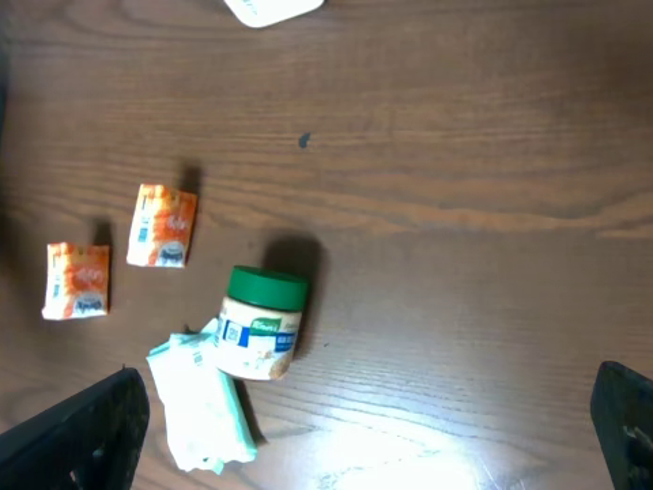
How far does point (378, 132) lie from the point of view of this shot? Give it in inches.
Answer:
15.6 in or so.
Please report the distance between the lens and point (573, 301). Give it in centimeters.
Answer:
Close to 32.9 cm.
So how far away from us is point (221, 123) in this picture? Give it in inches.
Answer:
17.9 in.
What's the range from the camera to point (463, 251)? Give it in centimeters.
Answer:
36.1 cm or so.
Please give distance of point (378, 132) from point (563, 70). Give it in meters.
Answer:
They're about 0.160 m apart.
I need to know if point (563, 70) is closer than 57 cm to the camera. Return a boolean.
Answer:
True
